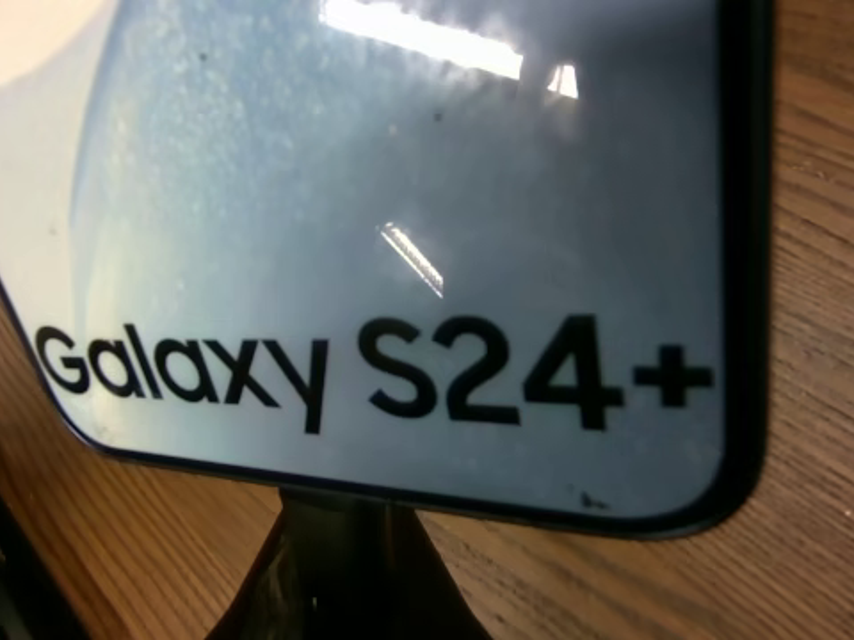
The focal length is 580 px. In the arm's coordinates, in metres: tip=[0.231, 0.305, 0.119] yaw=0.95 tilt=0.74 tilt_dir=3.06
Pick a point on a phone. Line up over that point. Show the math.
Phone: pixel (370, 224)
Going straight down, the gripper lands at: (518, 476)
Gap right in the picture ≈ 0.023 m (as if seen from straight overhead; perspective puts the point's pixel left of the landing spot)
Gap up in the picture ≈ 0.033 m
Picture right, in the arm's axes = (cos(yaw), sin(yaw)) = (cos(0.95), sin(0.95)) = (0.582, 0.813)
Picture up, in the arm's axes = (-sin(yaw), cos(yaw)) = (-0.813, 0.582)
Move = gap right × picture right + gap up × picture up = 0.023 × (0.582, 0.813) + 0.033 × (-0.813, 0.582) = (-0.013, 0.038) m
Target = tip + move = (0.231, 0.305) + (-0.013, 0.038) = (0.218, 0.343) m
Distance to move = √((-0.013)² + 0.038²) = 0.040 m
Lined up already (within 0.02 m)? 0.040 ≥ 0.02, so no
